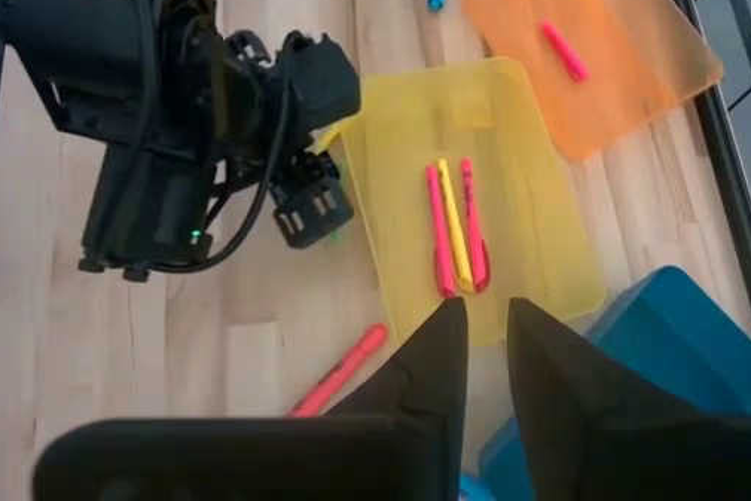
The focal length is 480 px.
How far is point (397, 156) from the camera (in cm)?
49.2
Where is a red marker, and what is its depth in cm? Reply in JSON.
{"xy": [335, 379], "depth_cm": 41.0}
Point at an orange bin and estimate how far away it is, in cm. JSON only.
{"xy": [649, 60], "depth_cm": 56.7}
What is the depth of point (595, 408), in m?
0.061
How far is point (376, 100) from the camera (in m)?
0.470
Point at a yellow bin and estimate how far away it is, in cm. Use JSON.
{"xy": [454, 113], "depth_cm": 51.2}
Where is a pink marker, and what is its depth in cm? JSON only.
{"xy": [576, 67], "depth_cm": 54.5}
